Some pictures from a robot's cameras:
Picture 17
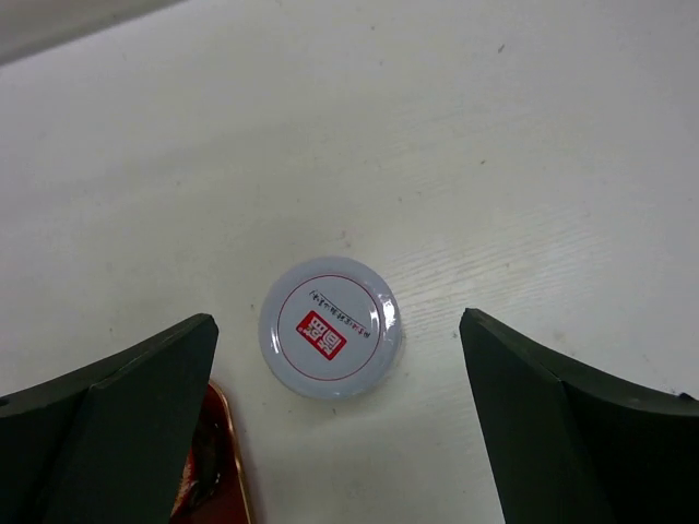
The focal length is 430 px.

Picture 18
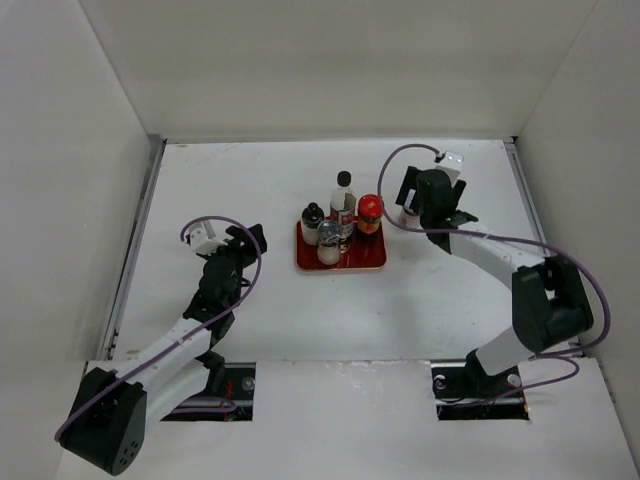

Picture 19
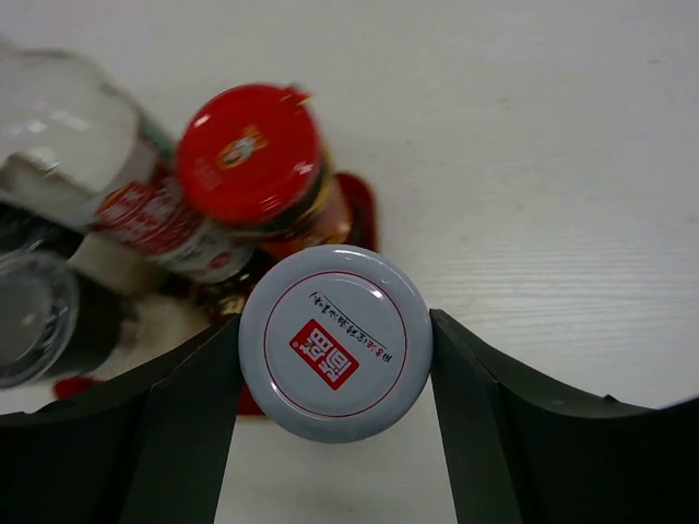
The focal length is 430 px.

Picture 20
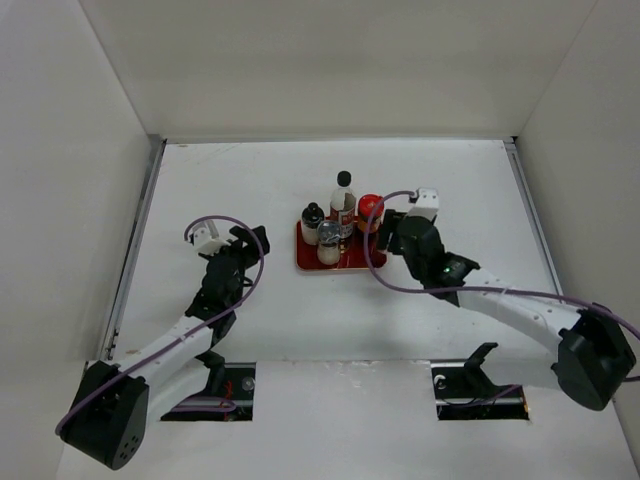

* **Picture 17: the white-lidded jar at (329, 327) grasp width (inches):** 2.4
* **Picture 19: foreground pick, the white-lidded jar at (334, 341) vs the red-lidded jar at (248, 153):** white-lidded jar
